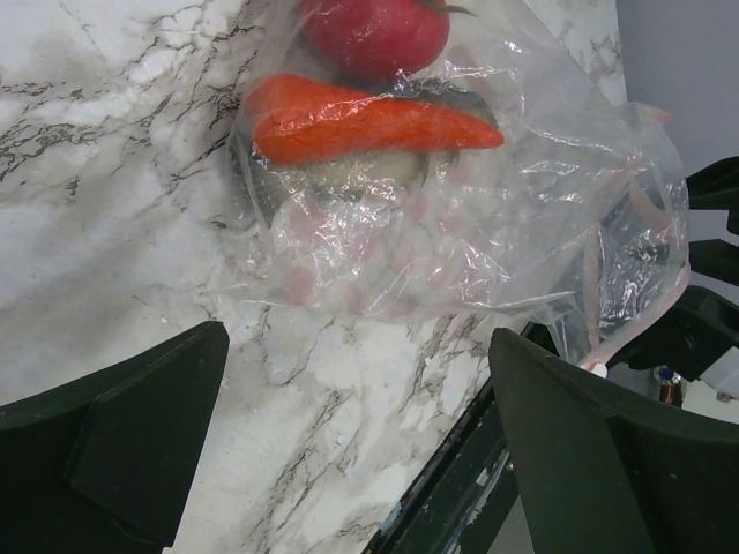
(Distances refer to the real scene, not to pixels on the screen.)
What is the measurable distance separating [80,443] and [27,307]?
129mm

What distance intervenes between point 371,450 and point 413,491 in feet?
0.25

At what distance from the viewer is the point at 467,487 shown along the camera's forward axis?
404 mm

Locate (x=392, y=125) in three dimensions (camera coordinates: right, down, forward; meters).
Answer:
(0.010, -0.080, 0.229)

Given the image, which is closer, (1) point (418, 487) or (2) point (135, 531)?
(2) point (135, 531)

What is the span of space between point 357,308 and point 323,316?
0.03 meters

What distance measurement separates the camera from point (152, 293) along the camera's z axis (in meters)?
0.20

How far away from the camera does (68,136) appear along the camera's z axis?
177mm

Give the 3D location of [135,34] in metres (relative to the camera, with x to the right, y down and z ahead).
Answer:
(-0.101, -0.105, 0.190)

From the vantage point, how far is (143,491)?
96 millimetres

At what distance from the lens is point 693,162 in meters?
0.62

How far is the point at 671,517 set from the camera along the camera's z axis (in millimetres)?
60

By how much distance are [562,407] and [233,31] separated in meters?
0.22

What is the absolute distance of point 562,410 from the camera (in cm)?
9.1

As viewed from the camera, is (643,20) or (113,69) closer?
(113,69)

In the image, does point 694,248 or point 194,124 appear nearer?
point 194,124

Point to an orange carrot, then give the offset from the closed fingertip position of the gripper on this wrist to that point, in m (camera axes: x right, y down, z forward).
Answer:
[359, 121], offset (0.000, -0.096, 0.069)

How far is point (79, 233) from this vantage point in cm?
18.2
